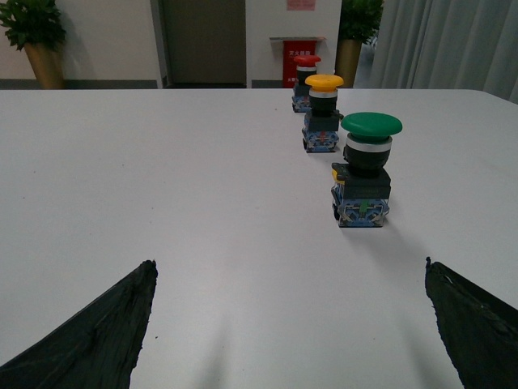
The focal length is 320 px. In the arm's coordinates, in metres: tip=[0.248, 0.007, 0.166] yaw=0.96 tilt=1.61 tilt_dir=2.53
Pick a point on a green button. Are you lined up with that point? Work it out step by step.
Green button: at (364, 170)
Spot straight below the gripper: below the image
Gap right in the image: about 0.063 m
Gap up in the image: about 0.123 m
Image right, in the arm's axes = (cos(yaw), sin(yaw)) = (cos(0.96), sin(0.96)) = (0.574, 0.819)
Image up, in the arm's axes = (-sin(yaw), cos(yaw)) = (-0.819, 0.574)
Move = gap right * image right + gap up * image up = 0.063 * (0.574, 0.819) + 0.123 * (-0.819, 0.574) = (-0.065, 0.122) m
Goal = tip + move = (0.248, 0.007) + (-0.065, 0.122) = (0.183, 0.129) m
Length of the move = sqrt((-0.065)^2 + 0.122^2) = 0.138 m
Lined up (within 0.02 m)? 0.138 >= 0.02, so no
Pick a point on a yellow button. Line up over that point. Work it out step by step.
Yellow button: at (323, 113)
Spot straight below the gripper: below the image
Gap right in the image: about 0.058 m
Gap up in the image: about 0.259 m
Image right, in the arm's axes = (cos(yaw), sin(yaw)) = (cos(0.96), sin(0.96)) = (0.574, 0.819)
Image up, in the arm's axes = (-sin(yaw), cos(yaw)) = (-0.819, 0.574)
Move = gap right * image right + gap up * image up = 0.058 * (0.574, 0.819) + 0.259 * (-0.819, 0.574) = (-0.179, 0.196) m
Goal = tip + move = (0.248, 0.007) + (-0.179, 0.196) = (0.069, 0.203) m
Length of the move = sqrt((-0.179)^2 + 0.196^2) = 0.265 m
Already lined up (within 0.02 m)? 0.265 >= 0.02, so no
